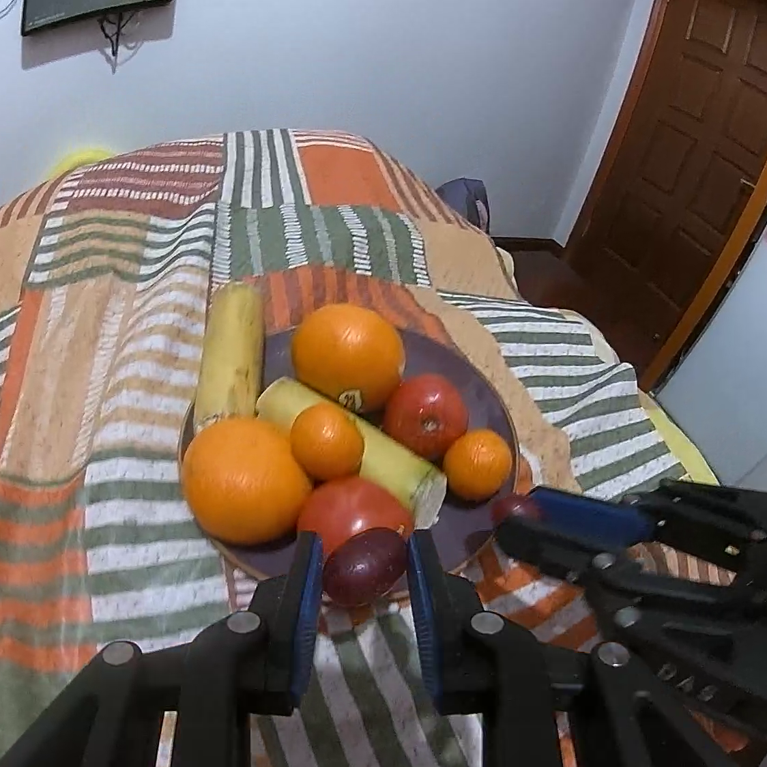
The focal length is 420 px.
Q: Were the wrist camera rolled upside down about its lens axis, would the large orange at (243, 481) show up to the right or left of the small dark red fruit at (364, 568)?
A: Right
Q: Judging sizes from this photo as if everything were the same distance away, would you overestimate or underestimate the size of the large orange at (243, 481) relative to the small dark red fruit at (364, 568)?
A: Underestimate
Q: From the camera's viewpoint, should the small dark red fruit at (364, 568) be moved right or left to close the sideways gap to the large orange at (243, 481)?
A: Left
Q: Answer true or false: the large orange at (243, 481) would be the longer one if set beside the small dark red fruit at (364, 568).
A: True
